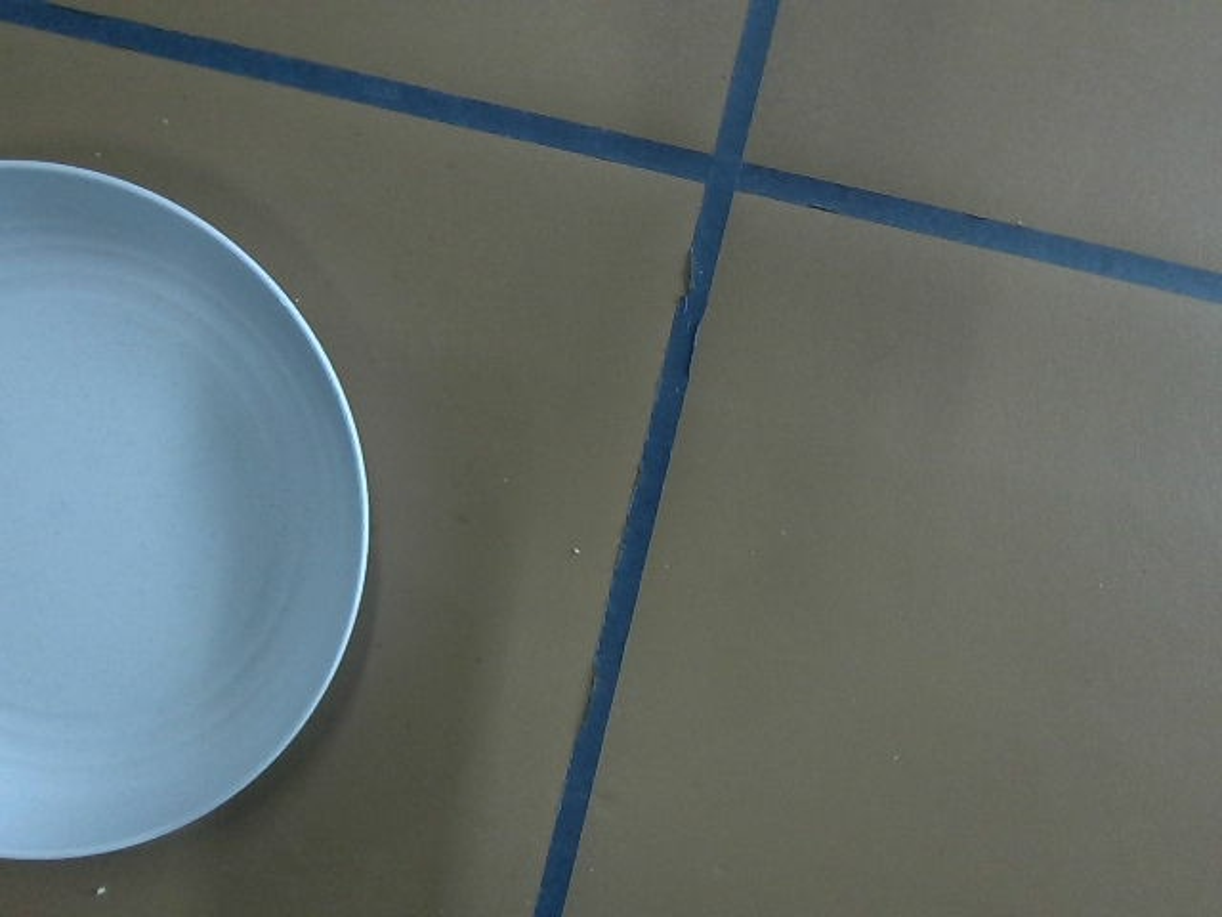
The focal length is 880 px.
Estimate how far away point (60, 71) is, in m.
0.31
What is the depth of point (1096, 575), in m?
0.32
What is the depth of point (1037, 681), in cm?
31.8
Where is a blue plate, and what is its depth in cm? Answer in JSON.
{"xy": [155, 518], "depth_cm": 30.7}
